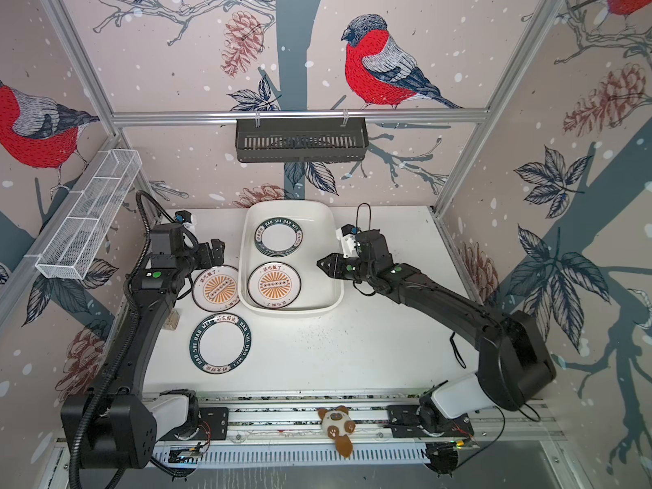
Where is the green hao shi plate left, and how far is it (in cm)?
(220, 343), 87.6 cm
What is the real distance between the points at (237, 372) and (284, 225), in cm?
55.3
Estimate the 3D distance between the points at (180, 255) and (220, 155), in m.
0.539
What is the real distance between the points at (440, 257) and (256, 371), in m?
0.769
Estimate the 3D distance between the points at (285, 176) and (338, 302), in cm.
54.1
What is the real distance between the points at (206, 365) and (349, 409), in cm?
40.5
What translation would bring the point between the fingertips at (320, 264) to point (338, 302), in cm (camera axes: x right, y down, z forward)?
5.4, 11.5, 1.0
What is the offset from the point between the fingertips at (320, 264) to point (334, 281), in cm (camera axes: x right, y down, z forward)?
6.2, 7.0, 12.2
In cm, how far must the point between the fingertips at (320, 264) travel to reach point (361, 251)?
19.0
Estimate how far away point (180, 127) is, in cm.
100.6
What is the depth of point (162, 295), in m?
0.528
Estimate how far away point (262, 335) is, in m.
0.889
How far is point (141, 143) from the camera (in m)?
1.032
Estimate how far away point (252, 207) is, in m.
1.127
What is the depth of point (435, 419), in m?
0.654
